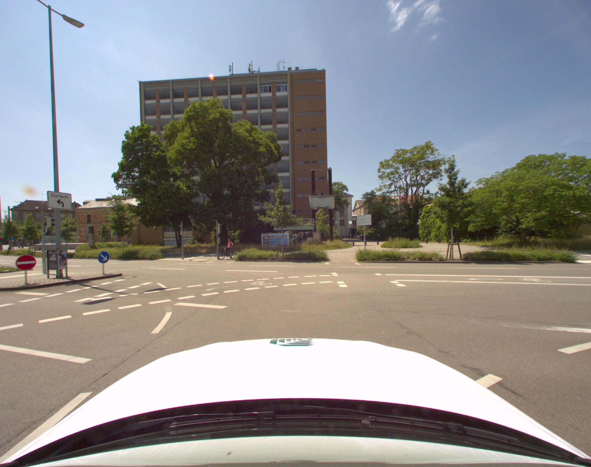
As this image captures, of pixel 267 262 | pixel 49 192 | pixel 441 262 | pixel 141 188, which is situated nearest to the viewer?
pixel 49 192

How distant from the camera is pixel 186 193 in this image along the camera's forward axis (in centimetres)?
3033

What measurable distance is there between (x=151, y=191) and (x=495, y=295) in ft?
104

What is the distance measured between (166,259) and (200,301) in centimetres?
2093

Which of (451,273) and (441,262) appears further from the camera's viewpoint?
(441,262)

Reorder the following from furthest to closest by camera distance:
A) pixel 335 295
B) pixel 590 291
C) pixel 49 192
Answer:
pixel 49 192 > pixel 590 291 > pixel 335 295

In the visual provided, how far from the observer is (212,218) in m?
31.0

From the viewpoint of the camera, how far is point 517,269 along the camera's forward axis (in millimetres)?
13009

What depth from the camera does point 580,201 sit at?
1920 centimetres

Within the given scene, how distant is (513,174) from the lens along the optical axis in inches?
933

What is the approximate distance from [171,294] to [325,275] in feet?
21.6

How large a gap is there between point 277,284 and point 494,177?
82.2ft

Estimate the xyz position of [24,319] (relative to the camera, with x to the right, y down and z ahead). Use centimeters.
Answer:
(-584, 183, 539)

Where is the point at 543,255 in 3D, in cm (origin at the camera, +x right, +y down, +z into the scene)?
(1486, 132, 1624)

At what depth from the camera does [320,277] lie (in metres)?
11.2

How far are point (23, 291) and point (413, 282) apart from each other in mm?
13993

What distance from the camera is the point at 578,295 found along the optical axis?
23.2 ft

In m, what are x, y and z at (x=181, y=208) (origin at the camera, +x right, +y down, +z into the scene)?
(-13.11, -2.77, 29.56)

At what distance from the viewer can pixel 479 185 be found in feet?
81.6

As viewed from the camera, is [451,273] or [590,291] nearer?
[590,291]

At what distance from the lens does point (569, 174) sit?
904 inches

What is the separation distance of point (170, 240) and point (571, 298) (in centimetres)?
5053
